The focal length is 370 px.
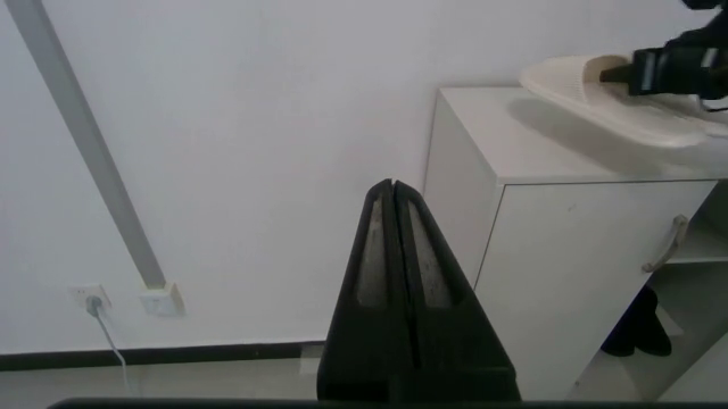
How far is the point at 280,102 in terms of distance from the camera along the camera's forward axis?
0.504 metres

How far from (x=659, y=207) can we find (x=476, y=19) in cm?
30.3

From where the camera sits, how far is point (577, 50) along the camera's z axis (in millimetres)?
505

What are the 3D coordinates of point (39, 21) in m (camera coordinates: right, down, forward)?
(-0.370, -0.214, 0.424)

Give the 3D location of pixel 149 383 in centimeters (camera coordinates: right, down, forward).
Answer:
(-44.4, 37.3, 77.0)

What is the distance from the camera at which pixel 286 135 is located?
1.740ft

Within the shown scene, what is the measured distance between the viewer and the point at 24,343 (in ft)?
2.405

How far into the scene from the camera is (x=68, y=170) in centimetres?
52.9

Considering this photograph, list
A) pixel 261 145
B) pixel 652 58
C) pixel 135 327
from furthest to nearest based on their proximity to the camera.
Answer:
pixel 135 327 → pixel 261 145 → pixel 652 58

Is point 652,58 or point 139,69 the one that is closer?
point 652,58

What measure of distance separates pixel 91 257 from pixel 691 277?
0.982m

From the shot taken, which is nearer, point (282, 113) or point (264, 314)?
point (282, 113)

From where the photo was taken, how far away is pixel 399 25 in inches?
18.31

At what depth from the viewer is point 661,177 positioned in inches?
13.06

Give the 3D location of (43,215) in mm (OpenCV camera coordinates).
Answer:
(-491, 14, 568)

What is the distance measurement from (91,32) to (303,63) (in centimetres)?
25.1

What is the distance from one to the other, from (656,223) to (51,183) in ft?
2.540

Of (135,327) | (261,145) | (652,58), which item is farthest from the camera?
(135,327)

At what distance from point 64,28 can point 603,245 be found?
2.148ft

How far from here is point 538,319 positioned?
447 mm

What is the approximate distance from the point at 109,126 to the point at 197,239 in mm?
212

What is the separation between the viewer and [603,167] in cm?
32.8

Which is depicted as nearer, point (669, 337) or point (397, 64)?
point (397, 64)
